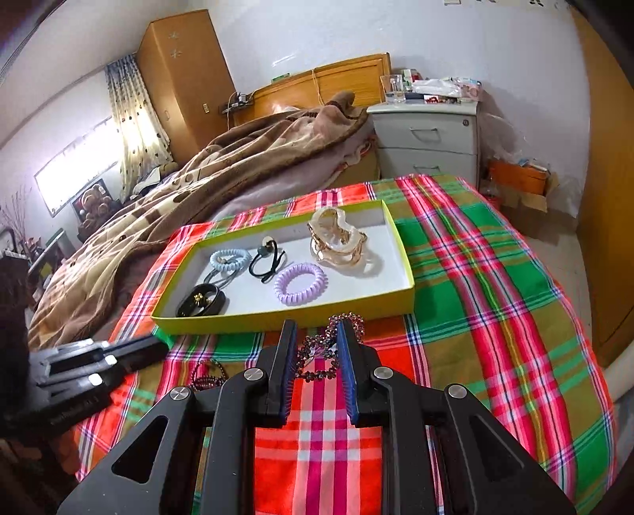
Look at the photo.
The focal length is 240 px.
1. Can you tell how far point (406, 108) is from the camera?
Close to 26 inches.
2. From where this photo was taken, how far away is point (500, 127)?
Roughly 26 inches.
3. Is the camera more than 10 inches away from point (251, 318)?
no
